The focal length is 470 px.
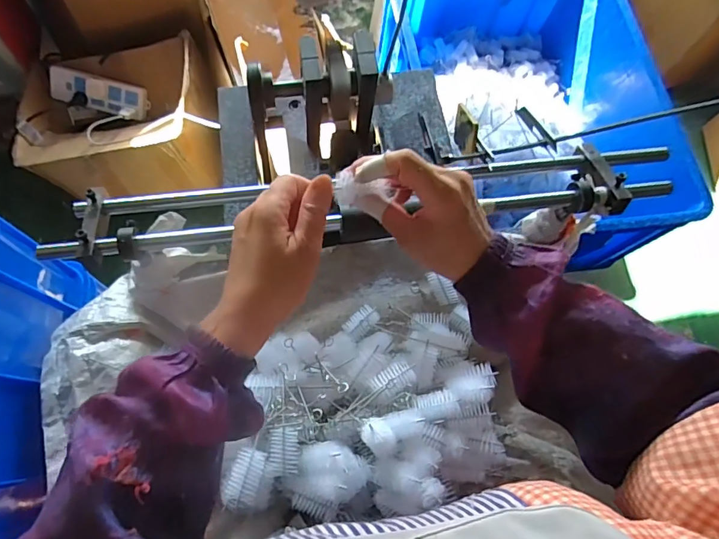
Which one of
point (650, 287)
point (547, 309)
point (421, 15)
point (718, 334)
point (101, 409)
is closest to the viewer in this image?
point (101, 409)

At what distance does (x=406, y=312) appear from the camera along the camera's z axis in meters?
0.565

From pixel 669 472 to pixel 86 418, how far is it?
1.174ft

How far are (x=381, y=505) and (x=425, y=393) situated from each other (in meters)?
0.110

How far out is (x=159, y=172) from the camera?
3.538 ft

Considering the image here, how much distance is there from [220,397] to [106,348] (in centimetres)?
32.4

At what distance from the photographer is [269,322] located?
310 millimetres

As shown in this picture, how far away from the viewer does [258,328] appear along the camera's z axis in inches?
12.03

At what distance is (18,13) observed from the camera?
1149 millimetres

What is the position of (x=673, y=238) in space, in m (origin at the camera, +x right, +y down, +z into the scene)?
(0.940, -0.093, 1.516)

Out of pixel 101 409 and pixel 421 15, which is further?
pixel 421 15

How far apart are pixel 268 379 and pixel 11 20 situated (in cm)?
125.2

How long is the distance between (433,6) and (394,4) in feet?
0.499

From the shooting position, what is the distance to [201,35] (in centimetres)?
117.6

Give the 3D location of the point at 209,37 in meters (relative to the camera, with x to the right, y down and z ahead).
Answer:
(-0.362, -0.556, 1.105)

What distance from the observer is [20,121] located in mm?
1074

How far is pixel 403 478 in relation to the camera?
1.351ft

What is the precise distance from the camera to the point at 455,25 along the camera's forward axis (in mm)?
1053

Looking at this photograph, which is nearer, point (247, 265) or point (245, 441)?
point (247, 265)

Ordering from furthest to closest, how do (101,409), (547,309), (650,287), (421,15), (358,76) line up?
1. (650,287)
2. (421,15)
3. (358,76)
4. (547,309)
5. (101,409)

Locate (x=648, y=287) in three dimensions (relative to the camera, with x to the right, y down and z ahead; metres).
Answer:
(0.939, 0.060, 1.638)

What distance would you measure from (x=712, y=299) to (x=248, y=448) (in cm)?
144.5

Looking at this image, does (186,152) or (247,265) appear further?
(186,152)
